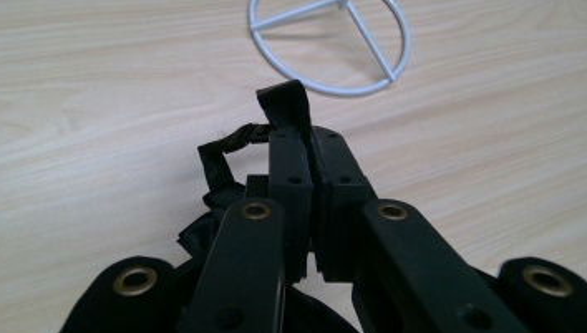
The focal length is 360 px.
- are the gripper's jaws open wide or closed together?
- closed together
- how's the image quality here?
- a bit soft and grainy, but evenly lit
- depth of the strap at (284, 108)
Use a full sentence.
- The distance from the camera to the strap at (284, 108) is 0.133 m.
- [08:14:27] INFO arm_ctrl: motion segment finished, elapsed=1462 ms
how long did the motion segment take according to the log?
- it took 1462 ms.
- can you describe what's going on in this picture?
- a black gripper is seen from above over a pale surface with a wood-grain pattern, with some black strap-like fabric between its jaws. near the top there's part of a light-coloured wire ring with spokes meeting in the middle.
